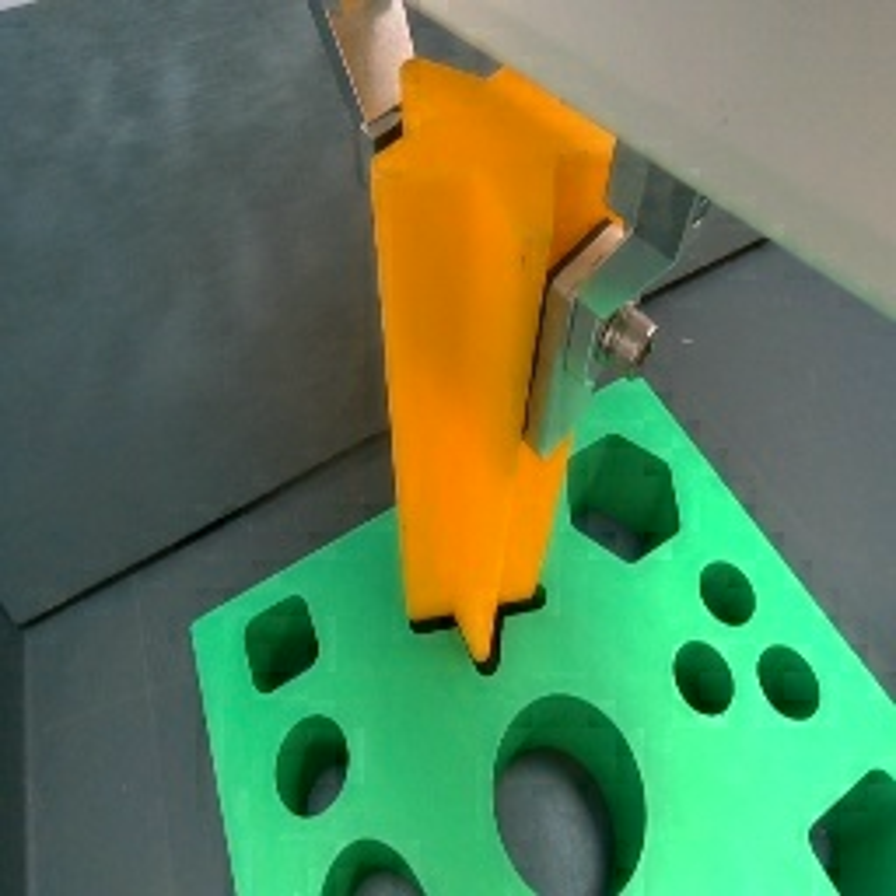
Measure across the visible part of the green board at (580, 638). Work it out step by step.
Physical size ≈ 25.4 cm
Opposite edges: (194, 638), (841, 638)
Size in pixels = 841 − 194 = 647 px
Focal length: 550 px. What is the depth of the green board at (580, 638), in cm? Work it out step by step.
Distance = focal length × physical size / size in pixels = 550 × 25.4 / 647 = 21.6 cm
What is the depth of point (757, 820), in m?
0.182
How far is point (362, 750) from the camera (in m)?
0.197
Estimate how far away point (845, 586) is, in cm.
27.4
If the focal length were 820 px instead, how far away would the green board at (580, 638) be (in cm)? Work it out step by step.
Distance = focal length × physical size / size in pixels = 820 × 25.4 / 647 = 32.2 cm
